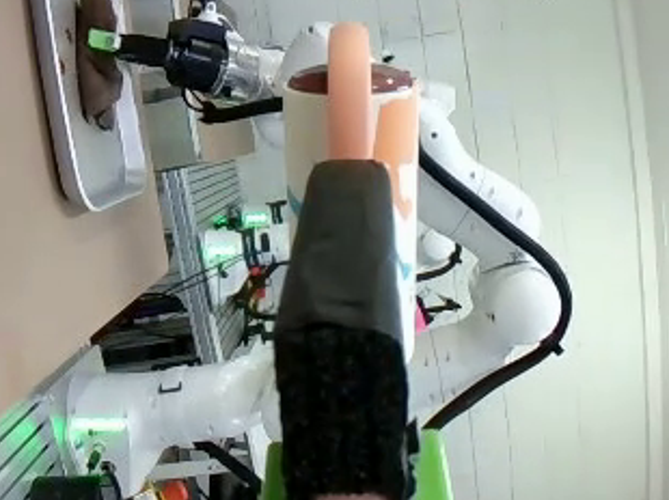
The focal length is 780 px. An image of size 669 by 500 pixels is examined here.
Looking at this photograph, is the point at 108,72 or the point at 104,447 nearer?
the point at 108,72

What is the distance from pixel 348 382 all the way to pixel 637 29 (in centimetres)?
420.5

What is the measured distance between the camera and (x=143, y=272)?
1102mm

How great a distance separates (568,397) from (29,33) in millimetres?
4235

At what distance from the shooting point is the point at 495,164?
4.197 m

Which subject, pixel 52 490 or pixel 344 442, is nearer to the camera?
pixel 344 442

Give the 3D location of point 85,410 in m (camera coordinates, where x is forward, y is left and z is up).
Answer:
(1.058, 0.357, -0.227)

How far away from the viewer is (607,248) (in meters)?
4.273

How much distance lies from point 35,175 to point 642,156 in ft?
12.856

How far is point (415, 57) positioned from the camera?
4093 mm

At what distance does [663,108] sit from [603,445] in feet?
6.961

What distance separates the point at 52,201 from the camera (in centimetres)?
79.3

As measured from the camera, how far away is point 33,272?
2.374ft

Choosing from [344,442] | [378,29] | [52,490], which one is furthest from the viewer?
[378,29]

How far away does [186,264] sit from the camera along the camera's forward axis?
7.299 ft

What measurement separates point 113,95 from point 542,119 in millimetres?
3517

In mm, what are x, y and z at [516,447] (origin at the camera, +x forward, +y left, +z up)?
(4554, -1112, -1200)

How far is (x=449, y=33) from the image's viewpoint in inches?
159.58

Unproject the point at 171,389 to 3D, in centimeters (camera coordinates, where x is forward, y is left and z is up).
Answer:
(107.3, 23.1, -19.5)

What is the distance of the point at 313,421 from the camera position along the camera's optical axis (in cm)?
9.6

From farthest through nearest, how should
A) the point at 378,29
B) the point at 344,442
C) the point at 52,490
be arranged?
the point at 378,29 > the point at 52,490 > the point at 344,442

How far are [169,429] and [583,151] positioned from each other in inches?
140.96
